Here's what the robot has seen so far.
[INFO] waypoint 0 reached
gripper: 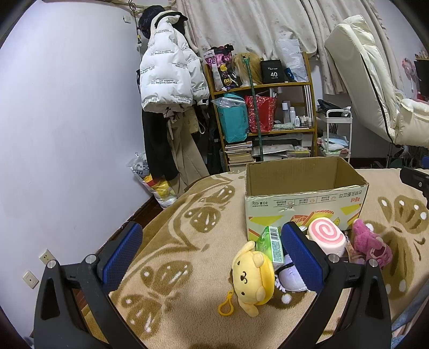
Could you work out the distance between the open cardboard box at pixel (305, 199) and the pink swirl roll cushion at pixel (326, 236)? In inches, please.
about 2.8 inches
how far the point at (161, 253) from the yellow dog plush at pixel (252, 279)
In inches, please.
about 9.0 inches
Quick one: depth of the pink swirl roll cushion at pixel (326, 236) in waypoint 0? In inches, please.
about 7.8 inches
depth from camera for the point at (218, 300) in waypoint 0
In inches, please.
about 8.3 inches
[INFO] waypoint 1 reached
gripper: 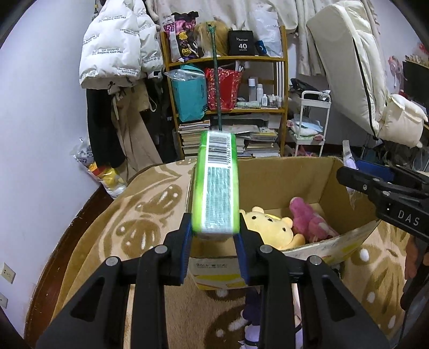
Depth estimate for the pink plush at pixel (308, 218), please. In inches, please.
about 8.2 inches
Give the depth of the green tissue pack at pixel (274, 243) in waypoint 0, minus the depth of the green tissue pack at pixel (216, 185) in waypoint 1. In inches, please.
5.4 inches
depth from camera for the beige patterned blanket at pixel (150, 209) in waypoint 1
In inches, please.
about 13.2 inches
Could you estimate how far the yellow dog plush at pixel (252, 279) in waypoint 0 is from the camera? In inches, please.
about 7.3 inches
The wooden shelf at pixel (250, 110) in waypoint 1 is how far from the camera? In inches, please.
about 35.9 inches
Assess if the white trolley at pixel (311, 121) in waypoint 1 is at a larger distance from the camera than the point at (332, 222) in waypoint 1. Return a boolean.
true
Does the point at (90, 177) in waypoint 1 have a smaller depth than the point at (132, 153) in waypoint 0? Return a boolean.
true
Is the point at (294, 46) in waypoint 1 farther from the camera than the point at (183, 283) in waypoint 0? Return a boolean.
true
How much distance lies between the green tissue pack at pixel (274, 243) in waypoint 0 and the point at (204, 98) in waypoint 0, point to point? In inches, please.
about 37.7 inches
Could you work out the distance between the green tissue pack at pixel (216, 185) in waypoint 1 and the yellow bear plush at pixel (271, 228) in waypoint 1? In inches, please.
about 5.9 inches
